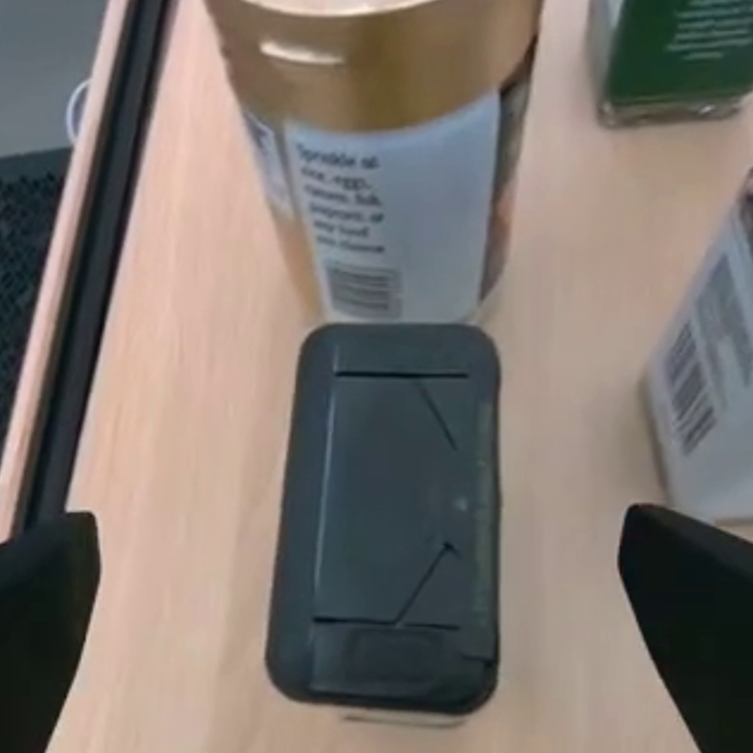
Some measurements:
### I'd like to know which is nearer the camera: the tan cylinder at 372,117 or the dark square tin at 389,513. Format: JSON
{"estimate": "dark square tin"}

### Okay, and how long is the dark square tin at 389,513? Measure in inches. A rough figure will do. Format: JSON
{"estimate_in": 2}

